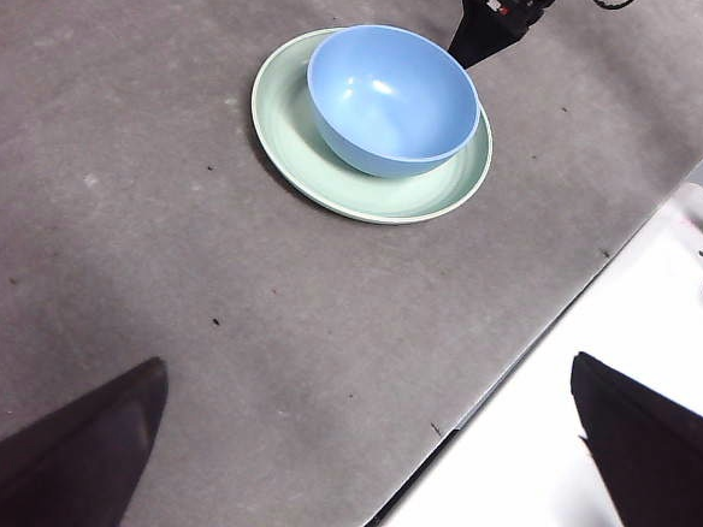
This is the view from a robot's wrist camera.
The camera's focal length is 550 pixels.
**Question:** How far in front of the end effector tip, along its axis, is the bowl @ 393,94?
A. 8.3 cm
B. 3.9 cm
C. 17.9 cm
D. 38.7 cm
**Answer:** D

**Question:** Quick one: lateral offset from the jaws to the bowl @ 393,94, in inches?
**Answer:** right by 0.7 in

